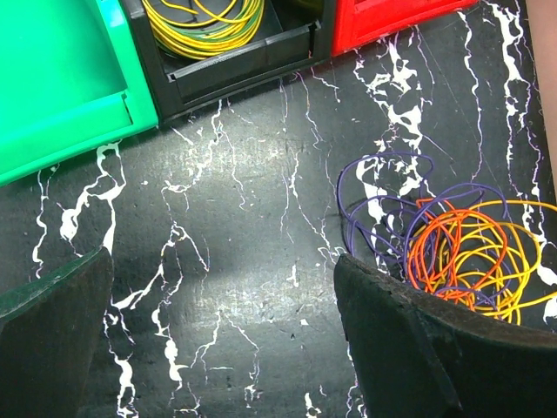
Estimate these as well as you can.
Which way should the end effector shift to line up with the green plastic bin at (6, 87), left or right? left
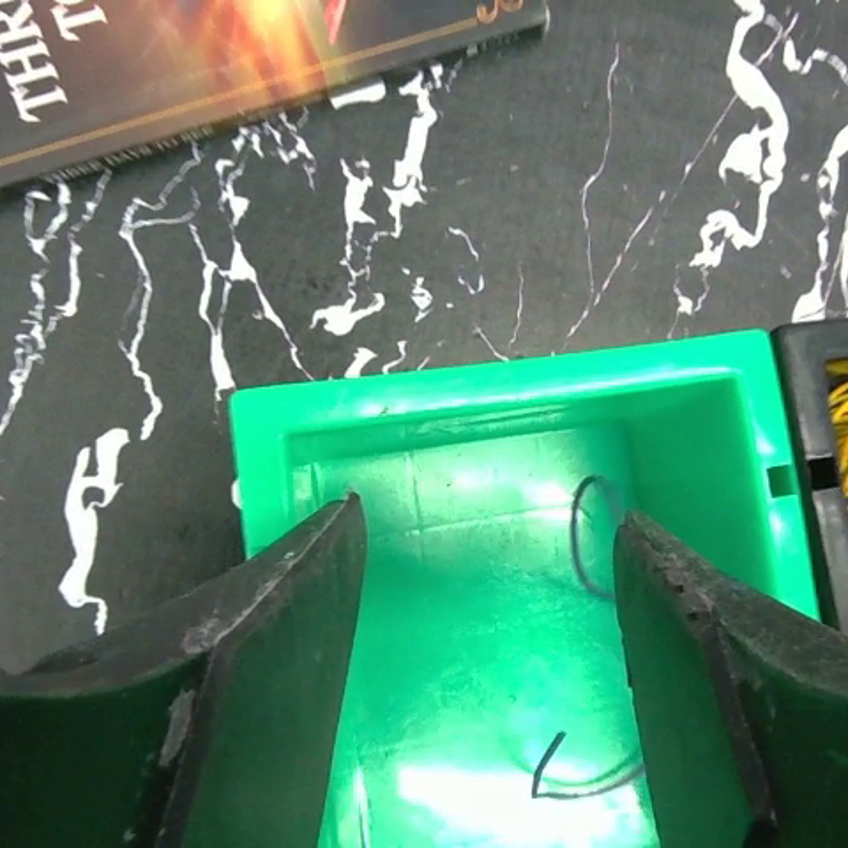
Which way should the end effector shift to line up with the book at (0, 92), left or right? left
